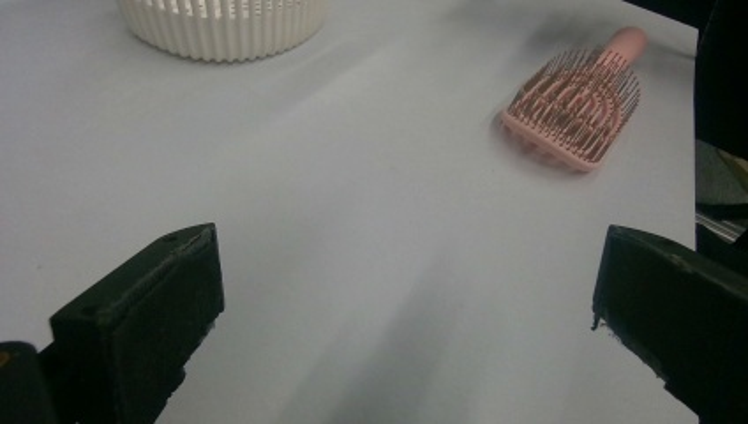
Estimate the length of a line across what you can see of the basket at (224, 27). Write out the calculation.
Real size ≈ 12.1 cm
Edge pixels: (131, 30), (316, 30)
Size in pixels = 316 - 131 = 185 px
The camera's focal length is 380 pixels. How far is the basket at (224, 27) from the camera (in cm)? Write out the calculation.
Distance from the camera = focal length * real size / size in pixels = 380 * 12.1 / 185 = 24.9 cm
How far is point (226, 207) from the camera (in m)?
0.186
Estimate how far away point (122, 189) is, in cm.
18.1
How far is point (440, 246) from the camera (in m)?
0.194
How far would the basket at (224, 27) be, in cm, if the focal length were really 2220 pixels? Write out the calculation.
Distance from the camera = focal length * real size / size in pixels = 2220 * 12.1 / 185 = 145.2 cm
